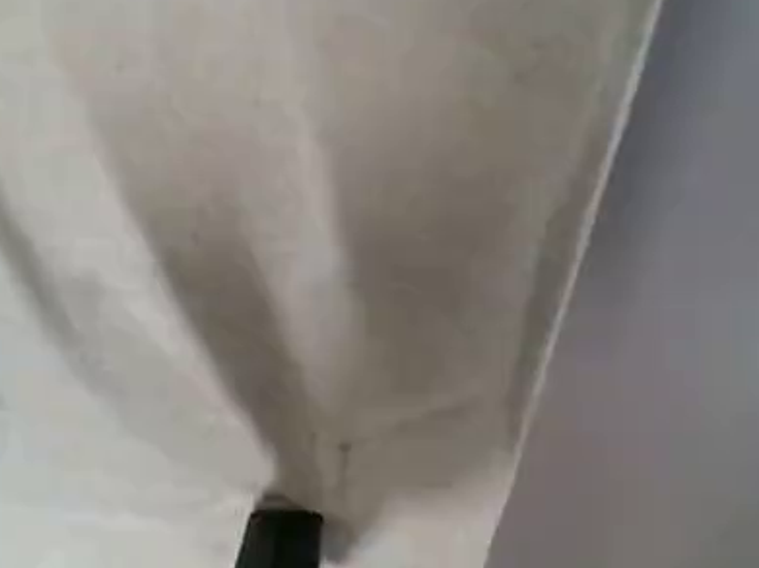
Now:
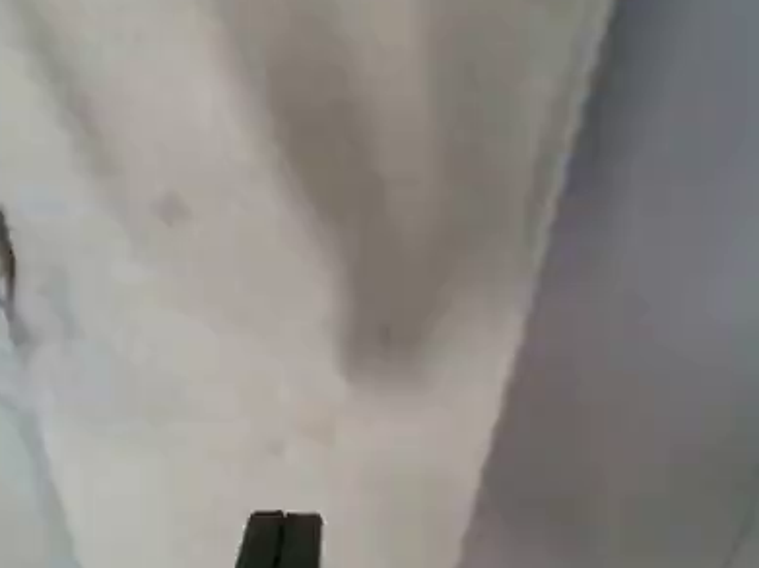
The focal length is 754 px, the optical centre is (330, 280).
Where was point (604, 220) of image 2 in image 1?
[626, 282]
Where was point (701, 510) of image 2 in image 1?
out of view
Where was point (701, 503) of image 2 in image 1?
out of view
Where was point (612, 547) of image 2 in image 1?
out of view
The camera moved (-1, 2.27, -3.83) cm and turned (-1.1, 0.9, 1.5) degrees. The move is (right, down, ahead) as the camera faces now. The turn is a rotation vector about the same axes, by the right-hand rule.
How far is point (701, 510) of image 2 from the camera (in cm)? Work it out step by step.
In image 1: out of view, so can't triangulate
Depth ≈ 56.6 cm
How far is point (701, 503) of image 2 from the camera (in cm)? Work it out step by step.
In image 1: out of view, so can't triangulate
Depth ≈ 56.1 cm
